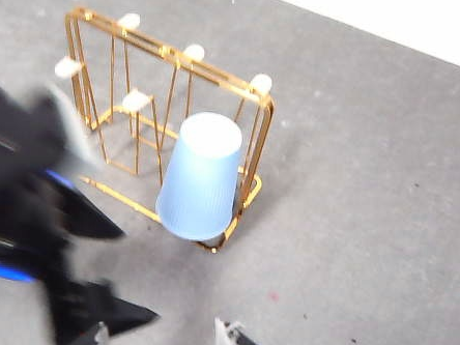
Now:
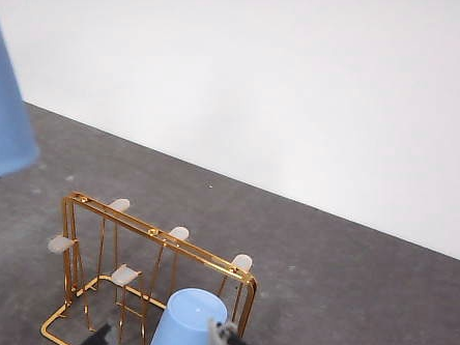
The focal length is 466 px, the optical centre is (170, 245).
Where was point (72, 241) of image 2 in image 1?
[79, 66]
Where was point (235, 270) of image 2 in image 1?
[252, 91]
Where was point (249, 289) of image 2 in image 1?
[266, 113]
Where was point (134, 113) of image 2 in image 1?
out of view
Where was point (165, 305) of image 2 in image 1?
[178, 133]
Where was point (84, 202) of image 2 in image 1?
[89, 19]
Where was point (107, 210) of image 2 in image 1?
[114, 28]
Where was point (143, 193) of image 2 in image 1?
[158, 11]
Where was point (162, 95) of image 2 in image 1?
out of view
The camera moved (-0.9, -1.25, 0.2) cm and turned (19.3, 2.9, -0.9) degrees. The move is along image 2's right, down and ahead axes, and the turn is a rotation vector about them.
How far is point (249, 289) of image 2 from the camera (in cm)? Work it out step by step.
Same point in image 1: (266, 113)
Lens distortion: small
Corrected for the turn = (266, 113) rotated by (-19.3, -2.9, 0.9) degrees = (239, 275)
Disparity in y = 275 − 289 = -14 px
Pixels from centre = 275 − 245 = 30 px
Depth = (focal length × move down − pixels from centre × move ahead) / disparity = (466 × (-1.25) − 30 × 0.2) / (-14) = (-582.5 − 6) / (-14) = -588.5 / (-14) = 42.0 cm
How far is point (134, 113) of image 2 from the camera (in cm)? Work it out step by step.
Same point in image 1: out of view, so can't triangulate
Depth ≈ 91.6 cm
